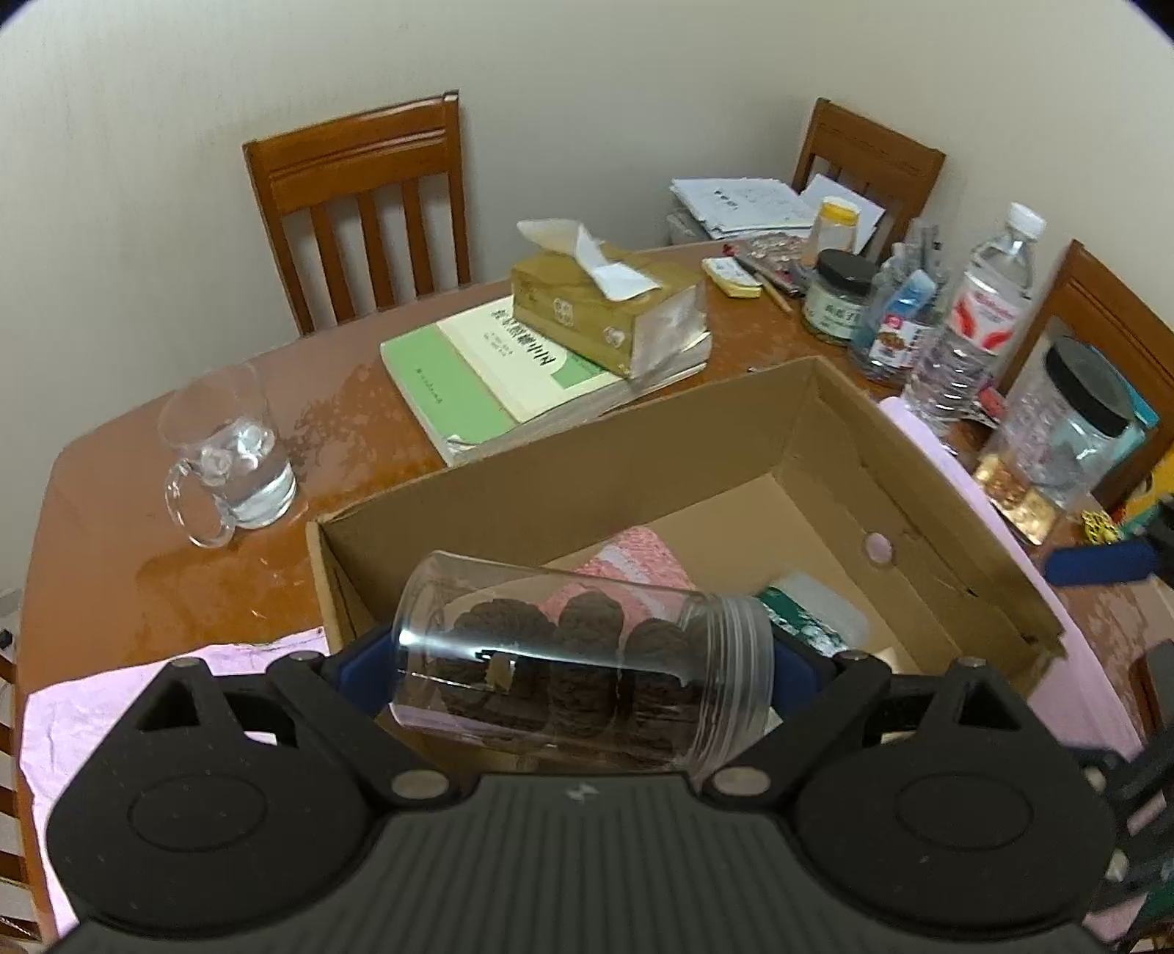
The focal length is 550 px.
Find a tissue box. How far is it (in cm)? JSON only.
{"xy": [633, 336], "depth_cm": 36.7}
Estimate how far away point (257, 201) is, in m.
0.72
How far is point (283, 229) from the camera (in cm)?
77.2
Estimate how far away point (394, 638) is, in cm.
12.0
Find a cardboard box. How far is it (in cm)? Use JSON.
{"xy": [764, 475], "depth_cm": 37.2}
